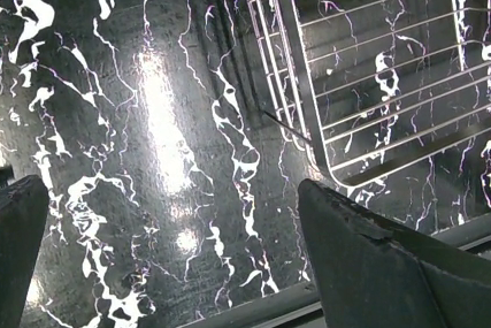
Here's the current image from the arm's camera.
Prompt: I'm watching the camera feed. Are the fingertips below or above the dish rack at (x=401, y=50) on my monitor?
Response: In the camera image, the fingertips are below the dish rack at (x=401, y=50).

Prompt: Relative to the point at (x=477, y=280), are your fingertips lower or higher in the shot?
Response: In the shot, the fingertips appear higher than the point at (x=477, y=280).

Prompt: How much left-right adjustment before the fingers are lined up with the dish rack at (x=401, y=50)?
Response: Taken left-right from the claw, the dish rack is located 210 mm to the right.

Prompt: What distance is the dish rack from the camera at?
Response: Looking through the camera, the dish rack is about 421 mm away.

